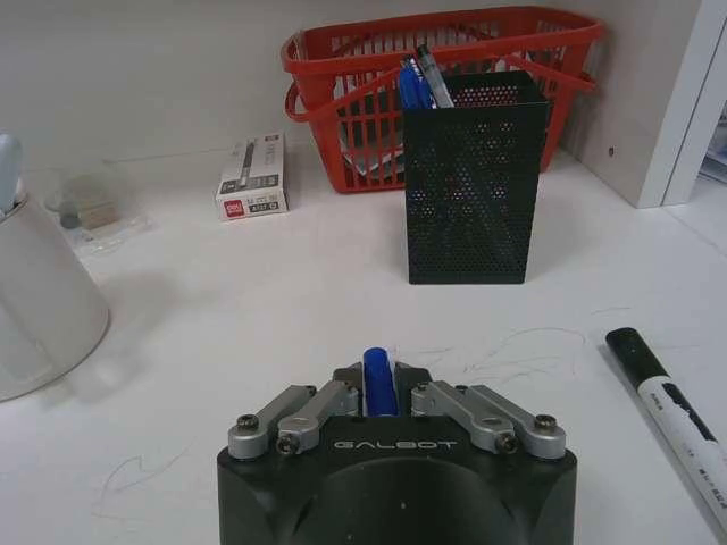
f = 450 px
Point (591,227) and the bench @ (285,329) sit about 0.227 m from each other.
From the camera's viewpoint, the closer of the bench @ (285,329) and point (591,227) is the bench @ (285,329).
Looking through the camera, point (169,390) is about 0.231 m away.
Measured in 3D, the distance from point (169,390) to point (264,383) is 0.050 m.
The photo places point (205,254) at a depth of 0.335 m.
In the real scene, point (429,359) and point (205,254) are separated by 0.194 m, point to point.
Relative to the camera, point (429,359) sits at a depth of 0.232 m.
